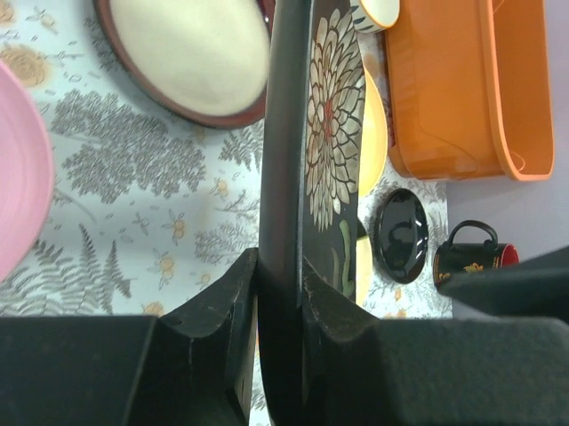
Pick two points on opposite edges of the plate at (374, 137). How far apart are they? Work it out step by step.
Real size ≈ 14.6 cm
Opposite edges: (372, 189), (377, 88)
Size in the image = √((377 - 372)² + (189 - 88)²) = 101 px
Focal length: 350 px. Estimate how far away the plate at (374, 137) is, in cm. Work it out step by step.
Depth = focal length × real size / size in the image = 350 × 14.6 / 101 = 50.6 cm
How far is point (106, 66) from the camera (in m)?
0.28
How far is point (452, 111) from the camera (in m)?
0.46
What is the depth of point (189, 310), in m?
0.08
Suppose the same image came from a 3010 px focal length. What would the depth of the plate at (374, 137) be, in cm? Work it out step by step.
Depth = focal length × real size / size in the image = 3010 × 14.6 / 101 = 435.1 cm
